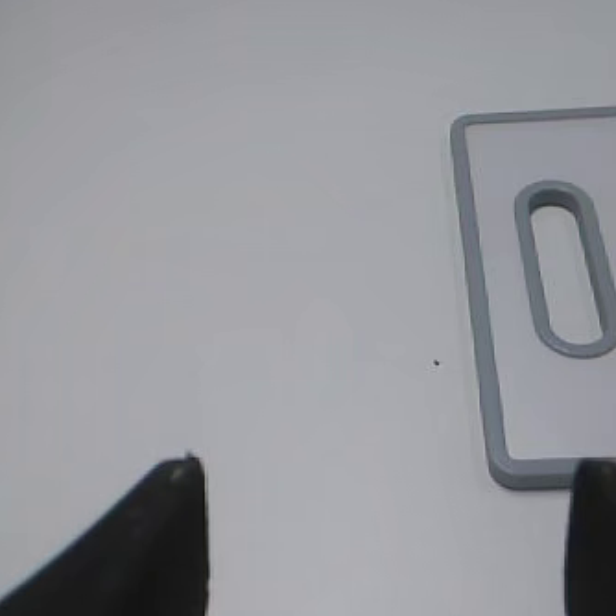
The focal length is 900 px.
fingertip-to-handle @ 552,194 lateral offset (cm): 8.9 right
the handle @ 552,194 depth estimate (cm): 46.3
